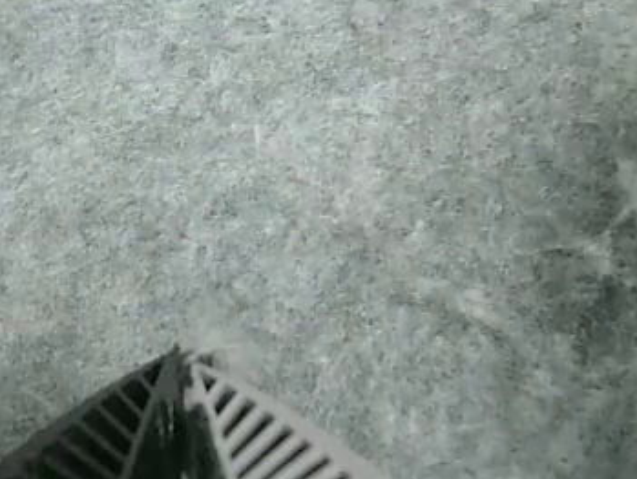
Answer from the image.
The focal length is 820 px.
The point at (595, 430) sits 174 millimetres from the camera.
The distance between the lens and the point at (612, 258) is 193 millimetres.
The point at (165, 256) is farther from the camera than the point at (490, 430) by 29 millimetres.
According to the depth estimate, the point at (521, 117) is 216 millimetres from the camera.
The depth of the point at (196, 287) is 199 millimetres.
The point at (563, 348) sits 183 millimetres from the camera.
